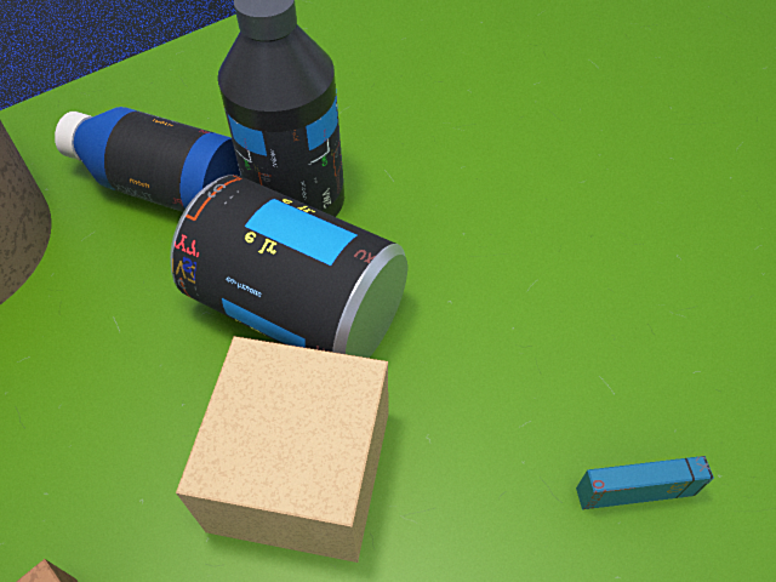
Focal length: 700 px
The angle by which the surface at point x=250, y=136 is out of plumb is 0°.
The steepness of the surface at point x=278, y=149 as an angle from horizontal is 90°.
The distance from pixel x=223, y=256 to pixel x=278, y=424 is 0.095 metres.
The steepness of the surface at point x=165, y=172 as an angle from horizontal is 51°.
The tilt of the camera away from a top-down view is 35°.
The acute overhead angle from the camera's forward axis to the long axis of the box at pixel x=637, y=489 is 84°.
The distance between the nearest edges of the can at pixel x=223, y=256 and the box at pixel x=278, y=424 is 0.005 metres.
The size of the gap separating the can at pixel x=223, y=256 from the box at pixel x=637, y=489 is 0.126 metres.
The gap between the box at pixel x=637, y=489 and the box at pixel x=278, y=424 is 0.099 metres.
